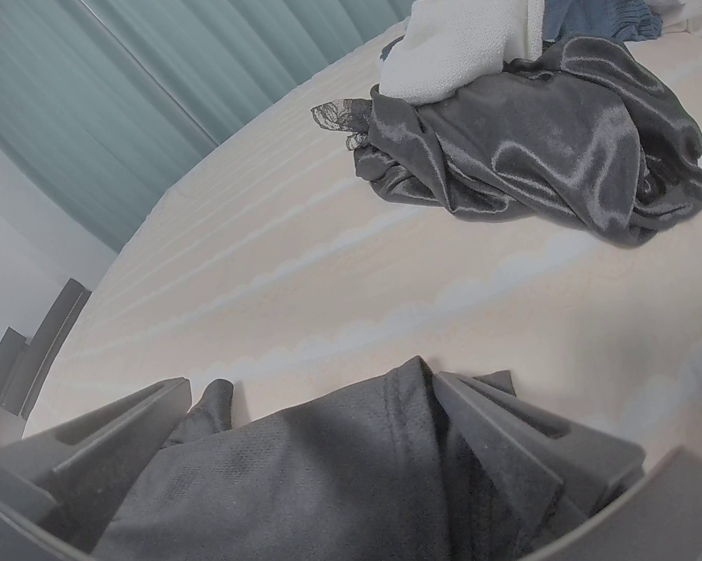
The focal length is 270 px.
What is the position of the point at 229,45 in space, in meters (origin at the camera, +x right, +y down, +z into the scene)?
(-0.554, -1.147, 0.905)

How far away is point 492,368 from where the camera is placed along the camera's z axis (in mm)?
104

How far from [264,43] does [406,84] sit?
1.330m

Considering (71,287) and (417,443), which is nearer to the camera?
(417,443)

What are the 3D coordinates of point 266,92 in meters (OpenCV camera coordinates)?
(-0.416, -0.978, 1.130)

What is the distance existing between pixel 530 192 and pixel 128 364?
0.433 m

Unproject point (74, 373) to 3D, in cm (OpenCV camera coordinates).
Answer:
(-59.3, 23.3, 38.0)

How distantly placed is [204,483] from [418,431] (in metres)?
0.103

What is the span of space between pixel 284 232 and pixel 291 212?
3.0 centimetres

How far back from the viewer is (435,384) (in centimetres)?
9.6

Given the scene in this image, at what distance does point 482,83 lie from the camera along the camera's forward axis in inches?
5.50

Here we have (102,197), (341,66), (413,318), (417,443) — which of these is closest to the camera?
(417,443)

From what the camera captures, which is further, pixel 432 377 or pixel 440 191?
pixel 440 191

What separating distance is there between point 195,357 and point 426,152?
239 millimetres

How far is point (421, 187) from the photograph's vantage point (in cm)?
17.0

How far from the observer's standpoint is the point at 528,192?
0.116 meters

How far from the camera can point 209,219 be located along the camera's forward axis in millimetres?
406

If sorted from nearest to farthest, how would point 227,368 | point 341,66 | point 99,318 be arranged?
point 227,368 < point 99,318 < point 341,66

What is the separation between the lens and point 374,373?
0.128 m

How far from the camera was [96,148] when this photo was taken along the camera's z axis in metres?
1.130

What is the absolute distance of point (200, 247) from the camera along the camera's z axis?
0.353 meters

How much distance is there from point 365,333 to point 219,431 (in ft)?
0.329
